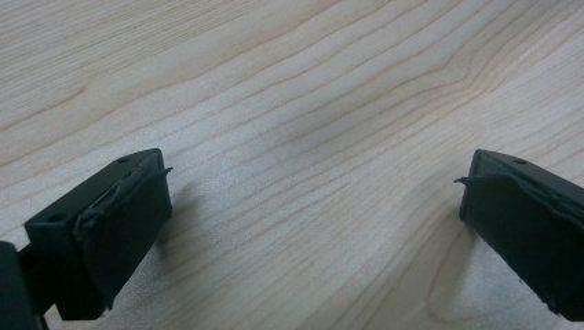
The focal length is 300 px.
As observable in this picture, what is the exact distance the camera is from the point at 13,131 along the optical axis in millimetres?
110

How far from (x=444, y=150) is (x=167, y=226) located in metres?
0.101

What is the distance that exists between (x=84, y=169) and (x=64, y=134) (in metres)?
0.018

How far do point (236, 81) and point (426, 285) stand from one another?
0.100 meters

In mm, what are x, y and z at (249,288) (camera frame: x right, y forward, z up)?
(-13, 92, -38)

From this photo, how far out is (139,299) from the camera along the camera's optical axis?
0.090m

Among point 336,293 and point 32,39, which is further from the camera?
point 32,39

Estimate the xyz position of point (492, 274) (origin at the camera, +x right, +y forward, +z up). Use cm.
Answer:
(6.4, 9.5, -3.5)

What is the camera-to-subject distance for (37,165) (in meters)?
0.105

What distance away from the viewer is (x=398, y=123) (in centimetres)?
11.4

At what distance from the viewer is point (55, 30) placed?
5.02 inches

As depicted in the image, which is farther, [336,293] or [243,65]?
[243,65]

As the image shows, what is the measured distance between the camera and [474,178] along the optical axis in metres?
0.082

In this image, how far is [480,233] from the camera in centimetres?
8.2

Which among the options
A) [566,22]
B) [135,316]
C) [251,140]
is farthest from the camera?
[566,22]

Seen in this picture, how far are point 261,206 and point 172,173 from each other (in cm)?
3.4

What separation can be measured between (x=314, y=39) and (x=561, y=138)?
0.104m

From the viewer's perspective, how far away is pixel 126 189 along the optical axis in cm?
6.8

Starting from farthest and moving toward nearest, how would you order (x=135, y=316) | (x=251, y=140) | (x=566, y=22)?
(x=566, y=22), (x=251, y=140), (x=135, y=316)

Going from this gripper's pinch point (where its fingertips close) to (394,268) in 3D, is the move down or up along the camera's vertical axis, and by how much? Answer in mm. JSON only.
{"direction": "down", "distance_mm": 31}

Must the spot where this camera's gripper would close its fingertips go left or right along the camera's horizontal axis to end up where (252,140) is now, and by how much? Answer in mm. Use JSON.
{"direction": "left", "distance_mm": 24}

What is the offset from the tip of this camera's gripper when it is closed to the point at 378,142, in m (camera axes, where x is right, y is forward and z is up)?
(0.022, -0.001, 0.010)

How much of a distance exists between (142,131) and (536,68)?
16.1 cm

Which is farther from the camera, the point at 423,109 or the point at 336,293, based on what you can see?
the point at 423,109

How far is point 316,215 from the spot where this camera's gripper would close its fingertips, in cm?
1.8

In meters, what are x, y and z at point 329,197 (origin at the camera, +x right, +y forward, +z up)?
(0.013, 0.103, -0.011)

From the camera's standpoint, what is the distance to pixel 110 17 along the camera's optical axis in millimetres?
131
